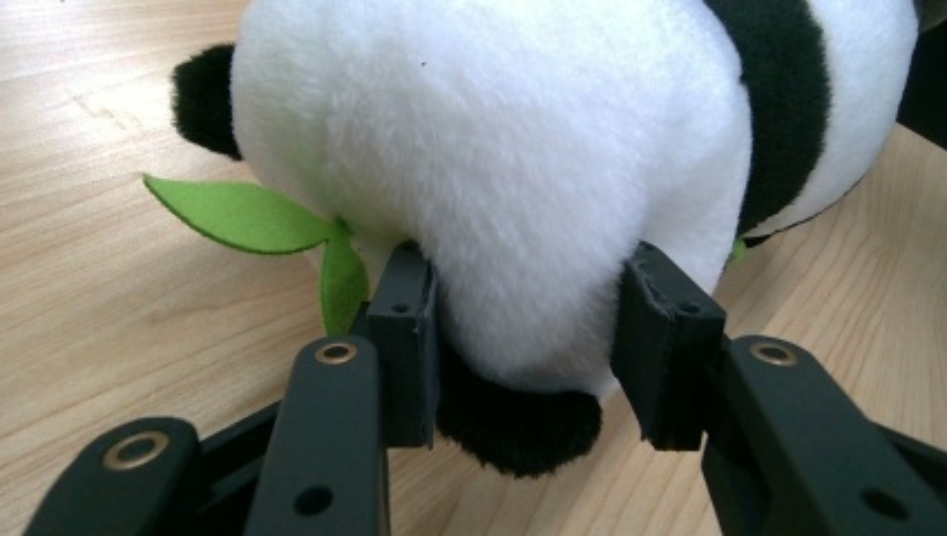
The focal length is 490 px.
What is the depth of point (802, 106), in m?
0.118
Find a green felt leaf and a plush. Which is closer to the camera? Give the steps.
Green felt leaf: at (342, 269), depth: about 11.0 cm
Plush: at (528, 132), depth: about 8.1 cm
Comparison: 8.1 < 11.0
Answer: plush
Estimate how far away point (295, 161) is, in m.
0.099
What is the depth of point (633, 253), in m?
0.092
